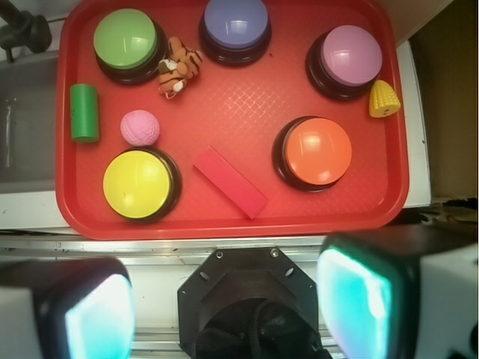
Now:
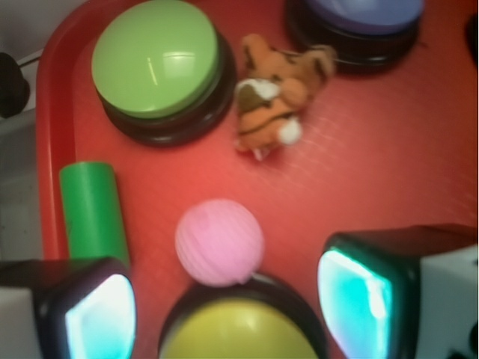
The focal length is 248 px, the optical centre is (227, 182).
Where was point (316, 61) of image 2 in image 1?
[191, 57]
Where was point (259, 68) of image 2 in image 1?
[174, 54]
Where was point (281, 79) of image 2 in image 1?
[179, 61]
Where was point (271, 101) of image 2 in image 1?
[172, 71]
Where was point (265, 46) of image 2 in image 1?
[179, 44]
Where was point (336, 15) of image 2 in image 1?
[212, 35]
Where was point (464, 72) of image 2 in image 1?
[288, 73]
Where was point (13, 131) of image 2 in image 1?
[39, 61]
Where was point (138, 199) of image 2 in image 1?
[107, 108]
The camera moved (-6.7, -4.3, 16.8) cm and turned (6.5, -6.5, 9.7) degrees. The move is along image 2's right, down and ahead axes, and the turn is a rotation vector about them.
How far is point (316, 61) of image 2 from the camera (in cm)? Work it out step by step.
In image 1: (191, 57)
Lens distortion: small
With the camera's turn undone = (191, 57) rotated by (-6.5, 6.5, -9.7) degrees = (203, 97)
Parallax in x = 203 - 316 = -113 px
Pixels from centre = 203 - 227 = -24 px
Depth = (focal length × move right - pixels from centre × move ahead) / parallax = (248 × (-6.7) - (-24) × 16.8) / (-113) = (-1661.6 - (-403.2)) / (-113) = -1258.4 / (-113) = 11.1 cm
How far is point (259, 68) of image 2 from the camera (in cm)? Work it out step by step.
In image 1: (174, 54)
Lens distortion: small
With the camera's turn undone = (174, 54) rotated by (-6.5, 6.5, -9.7) degrees = (188, 97)
Parallax in x = 188 - 259 = -71 px
Pixels from centre = 188 - 227 = -39 px
Depth = (focal length × move right - pixels from centre × move ahead) / parallax = (248 × (-6.7) - (-39) × 16.8) / (-71) = (-1661.6 - (-655.2)) / (-71) = -1006.4 / (-71) = 14.2 cm
